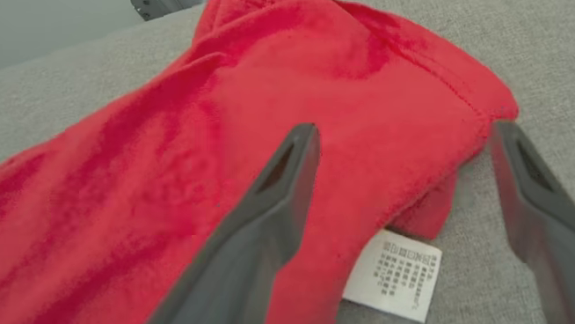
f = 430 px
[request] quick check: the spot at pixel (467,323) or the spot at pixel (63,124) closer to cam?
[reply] Looking at the spot at pixel (467,323) and the spot at pixel (63,124), what sits nearer the lens is the spot at pixel (467,323).
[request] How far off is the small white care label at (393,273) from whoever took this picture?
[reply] In this image, the depth of the small white care label at (393,273) is roughly 0.163 m.
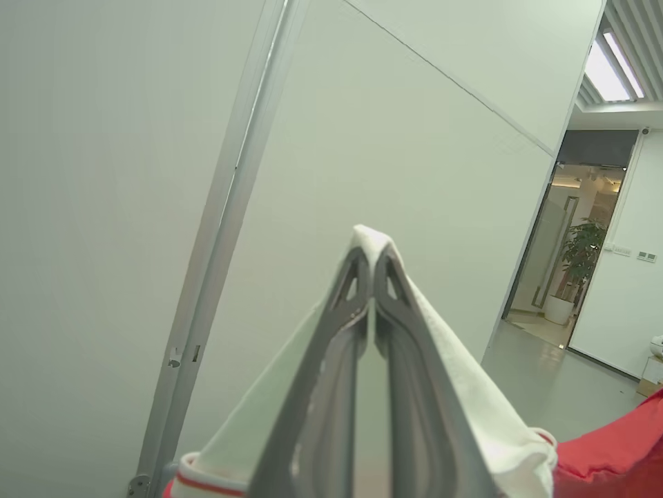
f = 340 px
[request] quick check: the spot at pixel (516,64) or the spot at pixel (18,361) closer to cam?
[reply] Looking at the spot at pixel (516,64) and the spot at pixel (18,361), what sits nearer the lens is the spot at pixel (18,361).
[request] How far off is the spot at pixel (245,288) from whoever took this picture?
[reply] In this image, the depth of the spot at pixel (245,288) is roughly 0.716 m.
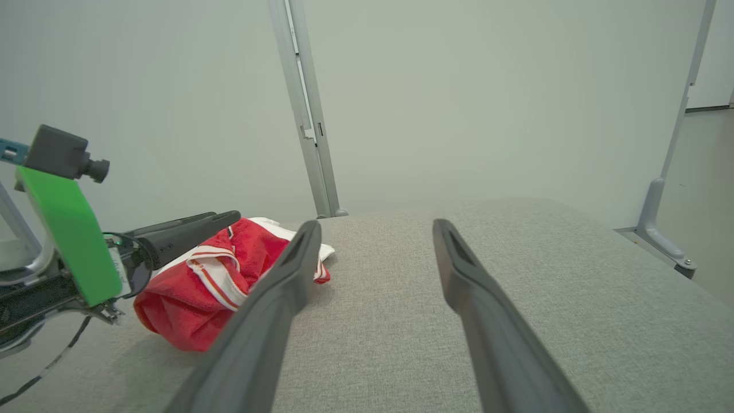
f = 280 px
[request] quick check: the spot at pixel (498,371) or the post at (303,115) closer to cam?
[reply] Looking at the spot at pixel (498,371) and the post at (303,115), what sits nearer the lens is the spot at pixel (498,371).
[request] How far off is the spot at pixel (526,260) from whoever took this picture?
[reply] In this image, the depth of the spot at pixel (526,260) is roughly 0.350 m.
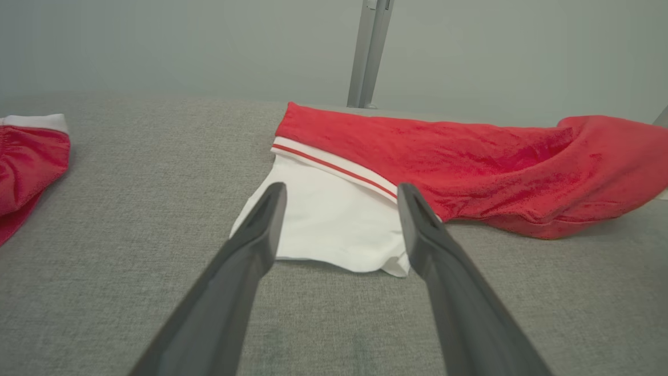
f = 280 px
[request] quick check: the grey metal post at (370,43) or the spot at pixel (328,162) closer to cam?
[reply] Looking at the grey metal post at (370,43) and the spot at pixel (328,162), what sits nearer the lens is the spot at pixel (328,162).
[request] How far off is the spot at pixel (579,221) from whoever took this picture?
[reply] In this image, the depth of the spot at pixel (579,221) is roughly 0.223 m.
